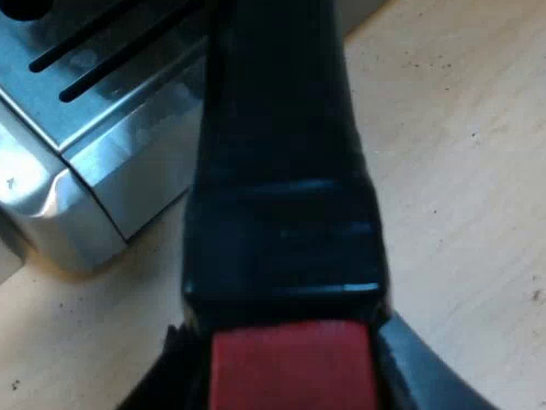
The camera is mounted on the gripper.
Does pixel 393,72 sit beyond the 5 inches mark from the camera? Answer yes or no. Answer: Yes.
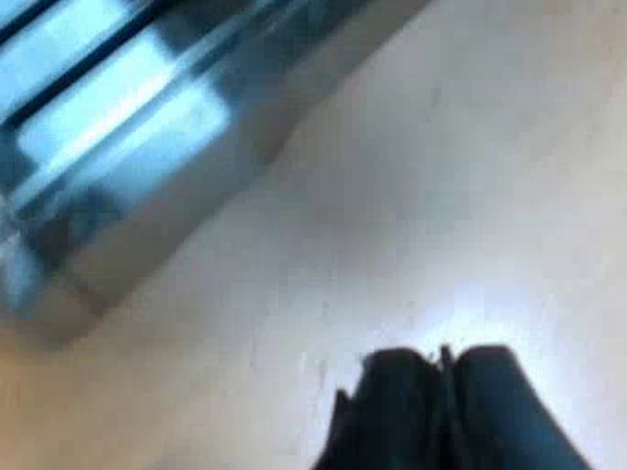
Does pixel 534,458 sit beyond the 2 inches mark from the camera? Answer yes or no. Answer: Yes.
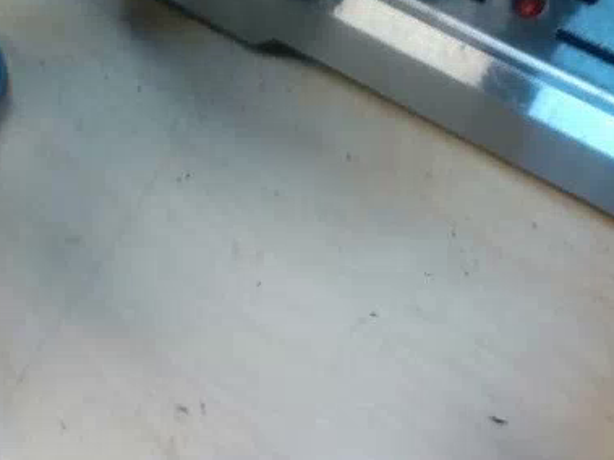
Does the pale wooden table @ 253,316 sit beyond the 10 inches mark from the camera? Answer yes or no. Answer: Yes.
